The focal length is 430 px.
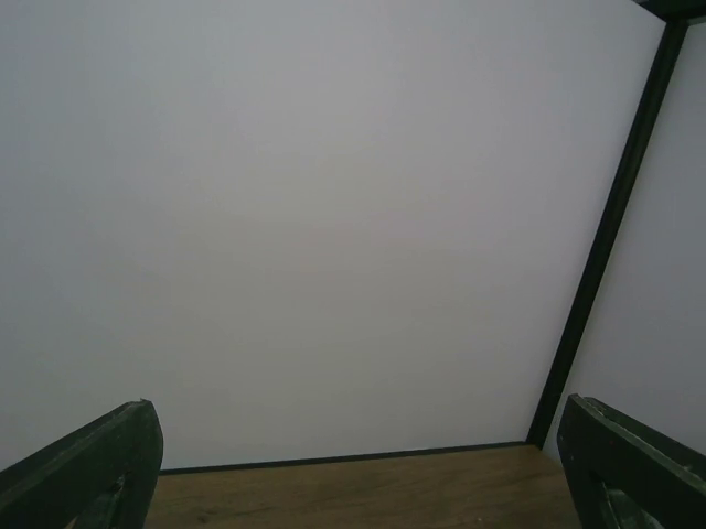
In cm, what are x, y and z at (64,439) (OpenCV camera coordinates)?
(-5.0, 2.9, 7.3)

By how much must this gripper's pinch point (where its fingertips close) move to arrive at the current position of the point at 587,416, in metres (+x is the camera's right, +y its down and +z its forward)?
(0.044, -0.006, -0.011)

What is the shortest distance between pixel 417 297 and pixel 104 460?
73.2 cm

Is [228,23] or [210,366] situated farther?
[210,366]

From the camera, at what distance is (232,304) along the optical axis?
2.134ft

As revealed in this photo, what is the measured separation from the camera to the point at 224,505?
0.609 metres

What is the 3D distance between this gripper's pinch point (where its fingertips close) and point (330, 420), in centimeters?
72.9

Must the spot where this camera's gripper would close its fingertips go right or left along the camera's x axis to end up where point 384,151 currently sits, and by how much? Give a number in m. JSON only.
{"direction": "right", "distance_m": 0.042}

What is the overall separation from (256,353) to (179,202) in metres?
0.261

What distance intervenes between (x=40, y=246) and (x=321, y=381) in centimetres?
45.7

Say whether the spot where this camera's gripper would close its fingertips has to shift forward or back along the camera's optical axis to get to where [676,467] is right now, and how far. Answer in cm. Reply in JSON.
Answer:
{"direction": "back", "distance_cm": 3.4}

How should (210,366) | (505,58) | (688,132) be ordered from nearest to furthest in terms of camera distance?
1. (210,366)
2. (505,58)
3. (688,132)

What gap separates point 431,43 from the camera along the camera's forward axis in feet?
2.181

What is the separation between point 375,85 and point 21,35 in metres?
0.434

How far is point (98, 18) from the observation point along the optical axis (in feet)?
1.613

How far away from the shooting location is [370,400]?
80.5cm

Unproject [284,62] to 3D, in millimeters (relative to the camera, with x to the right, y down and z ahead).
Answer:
(-100, -281, 585)

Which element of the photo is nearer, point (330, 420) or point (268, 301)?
point (268, 301)

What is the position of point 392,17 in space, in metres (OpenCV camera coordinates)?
(0.051, -0.368, 0.628)

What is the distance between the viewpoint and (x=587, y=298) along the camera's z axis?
0.948m

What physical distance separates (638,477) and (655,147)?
101.7 centimetres

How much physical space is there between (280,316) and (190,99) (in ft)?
1.107

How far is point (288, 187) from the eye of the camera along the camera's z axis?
2.092 ft

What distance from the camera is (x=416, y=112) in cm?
68.7

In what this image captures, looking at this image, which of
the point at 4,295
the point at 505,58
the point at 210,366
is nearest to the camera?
the point at 4,295

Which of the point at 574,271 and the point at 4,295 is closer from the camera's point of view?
the point at 4,295

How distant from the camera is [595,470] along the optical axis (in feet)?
0.266
